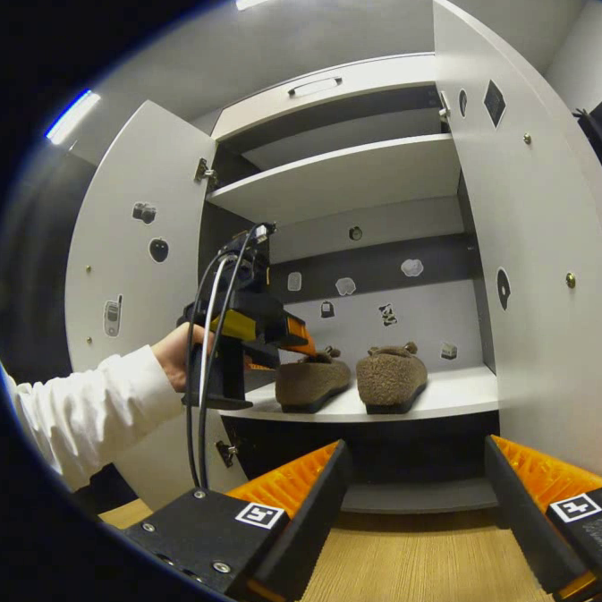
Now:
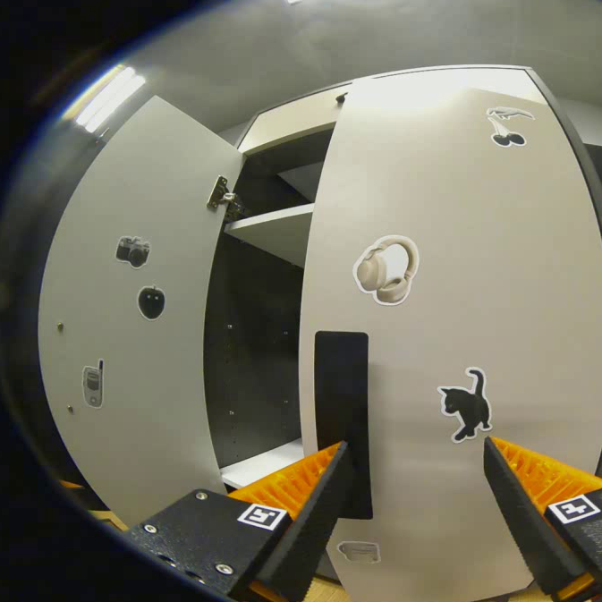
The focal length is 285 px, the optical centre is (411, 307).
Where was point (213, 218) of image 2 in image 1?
[198, 189]
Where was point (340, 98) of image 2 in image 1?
[291, 91]
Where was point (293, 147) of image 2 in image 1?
[254, 132]
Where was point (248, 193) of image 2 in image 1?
[222, 169]
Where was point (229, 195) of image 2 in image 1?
[209, 171]
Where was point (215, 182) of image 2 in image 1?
[197, 162]
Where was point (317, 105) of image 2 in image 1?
[271, 96]
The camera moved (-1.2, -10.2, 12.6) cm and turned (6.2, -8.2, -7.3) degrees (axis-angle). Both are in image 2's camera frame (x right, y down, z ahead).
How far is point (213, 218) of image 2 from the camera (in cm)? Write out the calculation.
In image 1: (198, 189)
Lens distortion: too large to triangulate
Depth ≈ 32.5 cm
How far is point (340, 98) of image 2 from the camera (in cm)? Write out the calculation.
In image 1: (291, 91)
Lens distortion: too large to triangulate
Depth ≈ 32.6 cm
